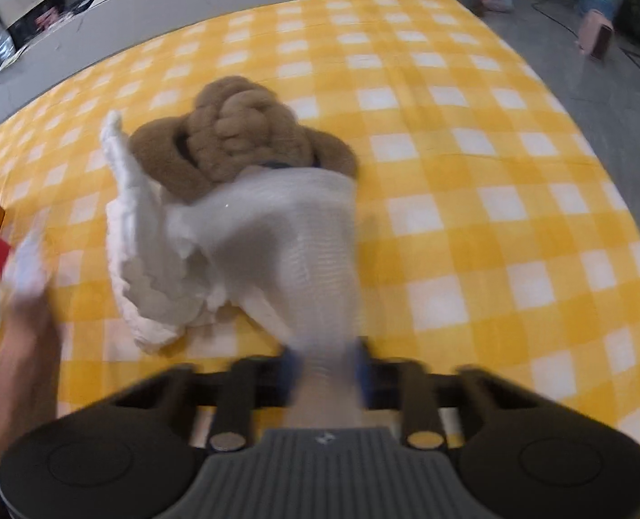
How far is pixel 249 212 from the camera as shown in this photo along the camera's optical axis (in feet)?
0.401

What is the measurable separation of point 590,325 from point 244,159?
210mm

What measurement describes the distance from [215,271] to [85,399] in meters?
0.122

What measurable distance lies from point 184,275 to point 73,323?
108 mm

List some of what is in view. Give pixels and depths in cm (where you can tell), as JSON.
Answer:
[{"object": "white mesh cloth strip", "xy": [297, 249]}, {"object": "brown knotted plush", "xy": [238, 137], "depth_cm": 15.7}]

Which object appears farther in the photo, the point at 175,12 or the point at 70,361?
the point at 175,12

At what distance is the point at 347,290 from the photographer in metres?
0.110

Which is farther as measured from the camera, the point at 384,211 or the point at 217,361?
the point at 384,211

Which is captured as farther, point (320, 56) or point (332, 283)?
point (320, 56)

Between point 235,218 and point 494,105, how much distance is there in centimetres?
22.2

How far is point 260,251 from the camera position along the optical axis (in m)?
0.122

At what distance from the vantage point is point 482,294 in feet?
0.526

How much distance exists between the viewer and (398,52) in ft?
0.853

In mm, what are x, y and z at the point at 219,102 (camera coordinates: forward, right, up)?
(159, -53, 83)

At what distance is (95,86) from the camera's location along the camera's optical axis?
1.009 ft

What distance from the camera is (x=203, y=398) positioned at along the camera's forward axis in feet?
0.254

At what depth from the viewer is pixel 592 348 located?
0.451 feet

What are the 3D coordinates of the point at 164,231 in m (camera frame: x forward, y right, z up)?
(0.142, -0.071, 0.013)
